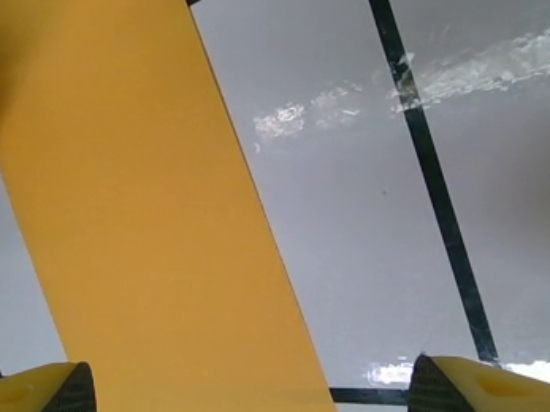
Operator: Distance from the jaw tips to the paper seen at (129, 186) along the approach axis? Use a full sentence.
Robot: The remaining forward travel before the fingers are even with the paper seen at (129, 186) is 8.5cm.
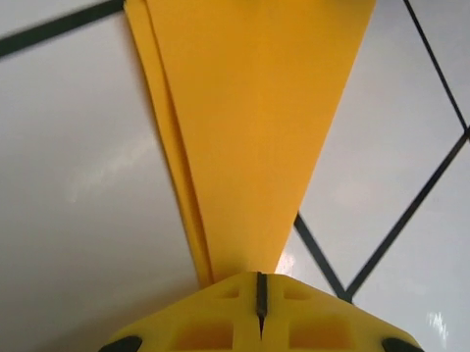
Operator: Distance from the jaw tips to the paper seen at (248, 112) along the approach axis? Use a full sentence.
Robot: The remaining forward travel before the fingers are even with the paper seen at (248, 112) is 3.1cm.
